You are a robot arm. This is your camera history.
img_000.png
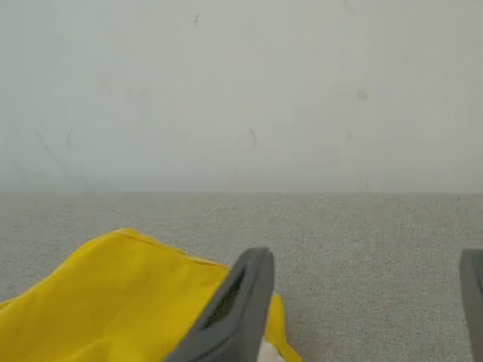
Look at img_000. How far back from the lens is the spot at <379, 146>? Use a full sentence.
The z-distance from the camera to the spot at <379, 146> is 49.9 cm.

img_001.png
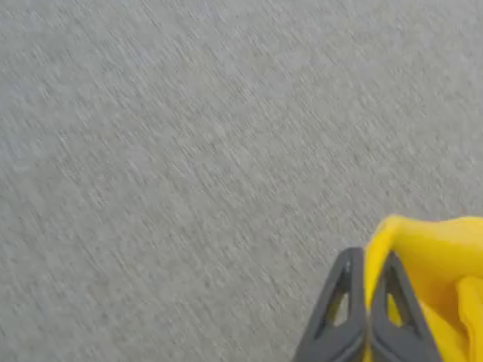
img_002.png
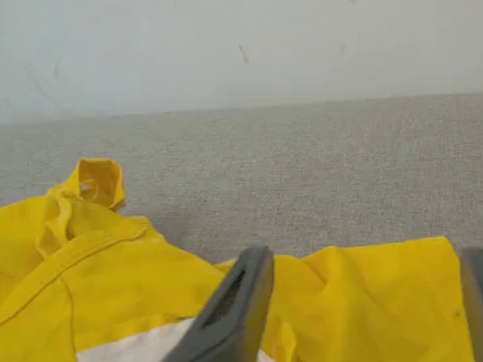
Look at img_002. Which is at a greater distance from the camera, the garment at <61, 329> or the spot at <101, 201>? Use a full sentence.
Of the two, the garment at <61, 329> and the spot at <101, 201>, the farther is the spot at <101, 201>.

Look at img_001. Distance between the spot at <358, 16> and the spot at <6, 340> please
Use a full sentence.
From the spot at <358, 16> to the spot at <6, 340> it is 18.9 cm.

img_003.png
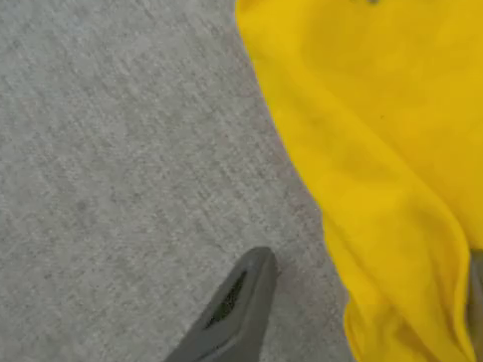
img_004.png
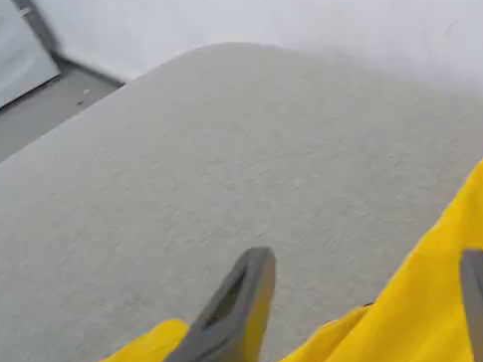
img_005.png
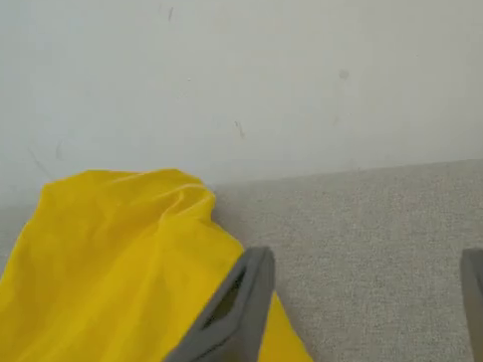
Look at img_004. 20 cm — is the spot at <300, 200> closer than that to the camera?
No.

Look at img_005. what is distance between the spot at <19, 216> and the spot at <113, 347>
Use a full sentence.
Between the spot at <19, 216> and the spot at <113, 347>, the distance is 26.9 cm.

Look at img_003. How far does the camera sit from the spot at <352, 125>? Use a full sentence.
The distance from the camera to the spot at <352, 125> comes out to 9.3 cm.

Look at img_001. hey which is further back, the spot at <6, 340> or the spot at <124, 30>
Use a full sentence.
As for the spot at <6, 340> and the spot at <124, 30>, the farther away is the spot at <124, 30>.

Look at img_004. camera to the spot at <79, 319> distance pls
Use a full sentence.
Relative to the camera, the spot at <79, 319> sits at a depth of 32.5 cm.

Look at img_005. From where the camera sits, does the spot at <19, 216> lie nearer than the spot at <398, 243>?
No.

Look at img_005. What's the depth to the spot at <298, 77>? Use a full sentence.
The camera sees the spot at <298, 77> at a depth of 48.8 cm.

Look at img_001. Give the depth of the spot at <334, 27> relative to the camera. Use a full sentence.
The distance from the camera to the spot at <334, 27> comes out to 22.6 cm.

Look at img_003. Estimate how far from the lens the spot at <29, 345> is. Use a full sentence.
The depth of the spot at <29, 345> is 11.9 cm.

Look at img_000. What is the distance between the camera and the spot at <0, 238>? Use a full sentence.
The depth of the spot at <0, 238> is 44.9 cm.

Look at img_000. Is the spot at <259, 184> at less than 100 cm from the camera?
Yes.

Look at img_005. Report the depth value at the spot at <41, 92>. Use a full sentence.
The camera is separated from the spot at <41, 92> by 59.3 cm.

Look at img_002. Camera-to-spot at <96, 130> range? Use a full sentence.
From the look of it, the spot at <96, 130> is 45.5 cm from the camera.

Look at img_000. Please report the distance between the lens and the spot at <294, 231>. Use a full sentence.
Along the camera's viewing axis, the spot at <294, 231> is 37.1 cm out.

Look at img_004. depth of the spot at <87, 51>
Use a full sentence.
The distance between the lens and the spot at <87, 51> is 162.9 cm.

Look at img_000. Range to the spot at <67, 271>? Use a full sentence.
The camera depth at the spot at <67, 271> is 23.1 cm.

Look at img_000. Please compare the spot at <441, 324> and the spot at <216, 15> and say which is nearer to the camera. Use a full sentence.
Of the two, the spot at <441, 324> and the spot at <216, 15>, the one nearest the camera is the spot at <441, 324>.

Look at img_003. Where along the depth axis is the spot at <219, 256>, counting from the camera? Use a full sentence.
The estimated depth of the spot at <219, 256> from the camera is 10.9 cm.

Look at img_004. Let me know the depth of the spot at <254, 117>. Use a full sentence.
Measured from the camera, the spot at <254, 117> is 44.9 cm away.

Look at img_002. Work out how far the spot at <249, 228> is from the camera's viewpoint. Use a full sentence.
The spot at <249, 228> is at a depth of 28.1 cm.

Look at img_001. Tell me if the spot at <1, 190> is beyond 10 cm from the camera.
Yes.

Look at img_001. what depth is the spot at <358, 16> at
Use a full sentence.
From where the picture was taken, the spot at <358, 16> is about 23.1 cm away.

